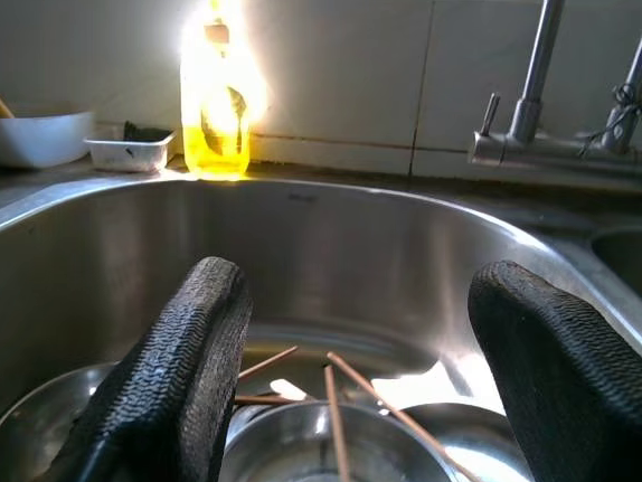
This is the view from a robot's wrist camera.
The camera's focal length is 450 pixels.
In this picture, how far from the camera is the spot at column 371, row 161?
Along the camera's viewing axis, the spot at column 371, row 161 is 0.545 m out.
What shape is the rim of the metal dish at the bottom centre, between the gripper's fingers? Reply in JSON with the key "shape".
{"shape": "round"}
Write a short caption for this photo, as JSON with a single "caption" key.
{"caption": "A gripper reaches toward metal bowls and thin sticks, with a brightly lit yellow bottle behind"}
What's the camera's distance to the chopsticks near column 336, row 433?
The distance from the camera to the chopsticks near column 336, row 433 is 0.349 m.
What's the distance from my viewpoint to the spot at column 330, row 406?
Measured from the camera, the spot at column 330, row 406 is 0.355 m away.
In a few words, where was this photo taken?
At a stainless steel kitchen sink
